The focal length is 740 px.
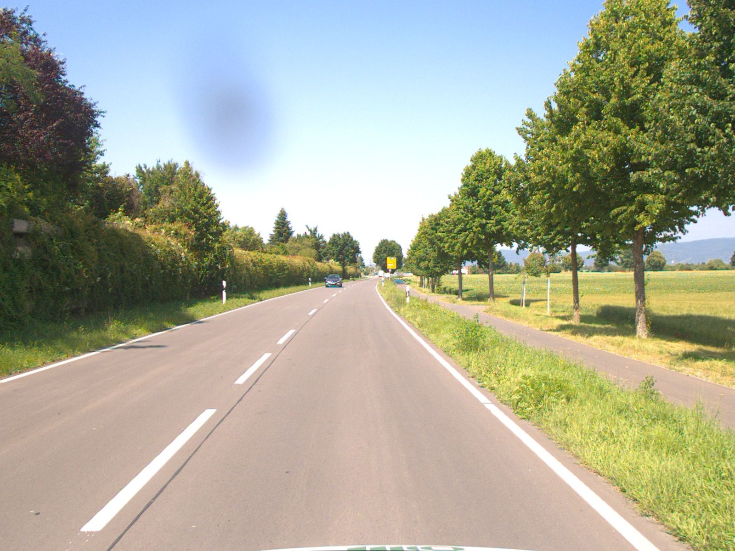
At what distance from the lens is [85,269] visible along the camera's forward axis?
19722 millimetres

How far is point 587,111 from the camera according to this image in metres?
25.0

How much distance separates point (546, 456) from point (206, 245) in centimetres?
3405

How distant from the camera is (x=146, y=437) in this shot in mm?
6978

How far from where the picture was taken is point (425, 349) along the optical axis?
1560 centimetres

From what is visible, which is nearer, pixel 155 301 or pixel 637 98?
pixel 637 98

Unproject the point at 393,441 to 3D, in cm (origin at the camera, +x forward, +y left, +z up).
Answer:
(690, -24, -148)

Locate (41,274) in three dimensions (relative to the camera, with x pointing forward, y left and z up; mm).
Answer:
(17600, 7747, 26)

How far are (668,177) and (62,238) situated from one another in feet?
49.7

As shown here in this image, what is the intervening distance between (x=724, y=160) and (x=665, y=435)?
1125 centimetres

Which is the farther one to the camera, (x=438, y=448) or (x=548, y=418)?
(x=548, y=418)

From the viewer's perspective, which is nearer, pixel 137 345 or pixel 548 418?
pixel 548 418

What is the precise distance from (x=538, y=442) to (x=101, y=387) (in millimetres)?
6046

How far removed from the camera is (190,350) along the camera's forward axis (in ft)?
49.1

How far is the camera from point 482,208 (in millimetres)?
53813

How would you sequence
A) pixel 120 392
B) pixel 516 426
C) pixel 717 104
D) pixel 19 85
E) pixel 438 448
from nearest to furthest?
pixel 438 448 < pixel 516 426 < pixel 120 392 < pixel 717 104 < pixel 19 85

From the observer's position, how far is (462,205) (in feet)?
179

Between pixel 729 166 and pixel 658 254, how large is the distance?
9362 mm

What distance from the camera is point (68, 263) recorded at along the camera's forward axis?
18.9m

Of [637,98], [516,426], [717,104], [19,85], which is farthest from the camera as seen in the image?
[637,98]

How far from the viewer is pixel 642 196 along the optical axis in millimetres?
23481

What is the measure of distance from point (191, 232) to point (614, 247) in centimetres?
1996

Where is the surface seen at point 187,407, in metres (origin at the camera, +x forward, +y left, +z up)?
(8.55, 2.08, -1.45)
